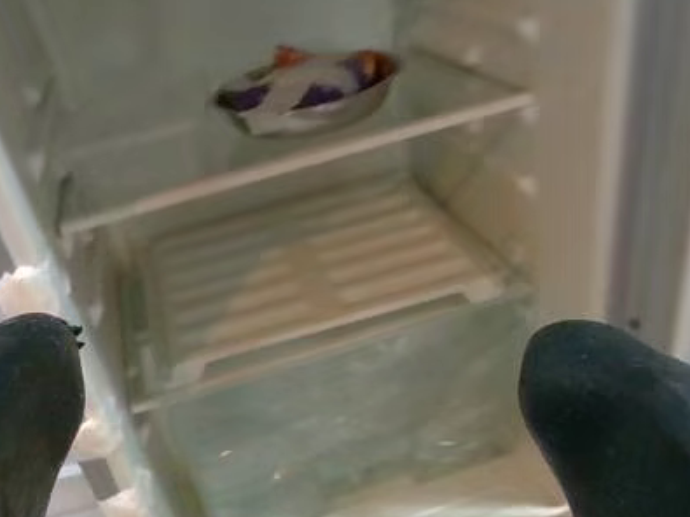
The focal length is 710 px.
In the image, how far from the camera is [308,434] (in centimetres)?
68.9

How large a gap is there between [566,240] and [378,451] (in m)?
0.290

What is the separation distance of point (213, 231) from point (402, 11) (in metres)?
0.308

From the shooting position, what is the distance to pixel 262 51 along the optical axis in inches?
30.06

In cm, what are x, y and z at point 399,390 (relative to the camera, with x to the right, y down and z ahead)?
(5.1, 12.9, 70.0)

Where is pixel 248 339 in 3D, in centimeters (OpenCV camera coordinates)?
(-8.6, 7.3, 63.0)

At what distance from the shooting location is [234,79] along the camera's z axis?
67.5cm

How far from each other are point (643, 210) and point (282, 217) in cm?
40.6

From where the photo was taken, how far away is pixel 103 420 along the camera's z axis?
498 millimetres

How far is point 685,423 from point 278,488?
687 millimetres

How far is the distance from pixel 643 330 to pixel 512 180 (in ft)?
0.568

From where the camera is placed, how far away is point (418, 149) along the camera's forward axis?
2.782 feet

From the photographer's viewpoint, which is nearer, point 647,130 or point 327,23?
point 647,130

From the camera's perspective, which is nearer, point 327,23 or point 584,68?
point 584,68

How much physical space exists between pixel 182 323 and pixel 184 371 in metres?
0.065

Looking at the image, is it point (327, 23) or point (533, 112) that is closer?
point (533, 112)

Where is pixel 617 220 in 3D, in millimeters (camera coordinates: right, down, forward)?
(191, -25, 532)

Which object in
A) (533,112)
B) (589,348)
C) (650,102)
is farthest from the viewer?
(533,112)

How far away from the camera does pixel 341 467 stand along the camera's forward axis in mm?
729

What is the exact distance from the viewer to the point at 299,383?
0.651 meters

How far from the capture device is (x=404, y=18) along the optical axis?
0.773 metres

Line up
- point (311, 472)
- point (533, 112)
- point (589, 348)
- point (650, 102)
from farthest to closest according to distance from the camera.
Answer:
1. point (311, 472)
2. point (533, 112)
3. point (650, 102)
4. point (589, 348)

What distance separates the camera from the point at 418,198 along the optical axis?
2.646 feet
